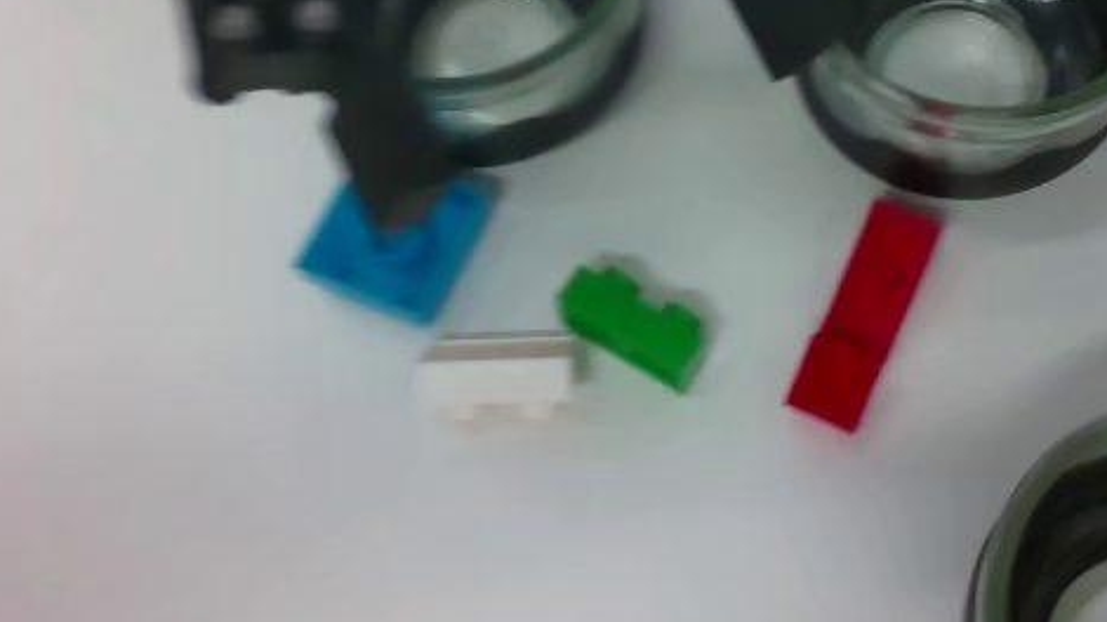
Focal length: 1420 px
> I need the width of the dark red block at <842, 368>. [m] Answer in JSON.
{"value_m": 0.014}
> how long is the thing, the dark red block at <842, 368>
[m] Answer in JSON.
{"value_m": 0.048}
